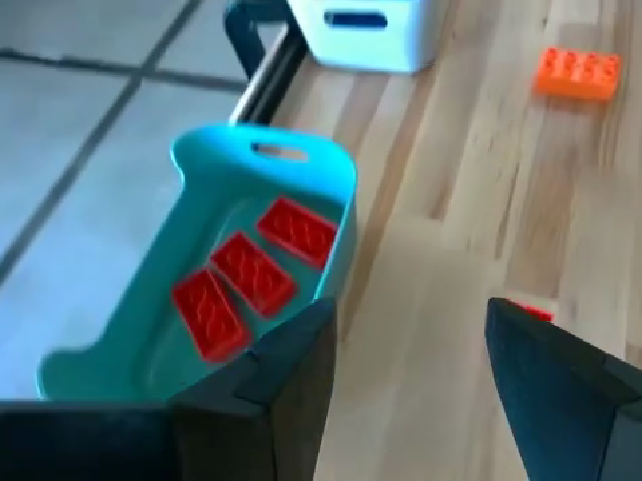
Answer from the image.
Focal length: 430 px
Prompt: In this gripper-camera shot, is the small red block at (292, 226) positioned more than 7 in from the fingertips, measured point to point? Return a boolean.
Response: true

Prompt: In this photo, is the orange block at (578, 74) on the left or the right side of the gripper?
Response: right

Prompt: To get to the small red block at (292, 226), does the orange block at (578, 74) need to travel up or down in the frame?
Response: down

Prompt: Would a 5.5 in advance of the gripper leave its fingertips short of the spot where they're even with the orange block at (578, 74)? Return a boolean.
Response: true

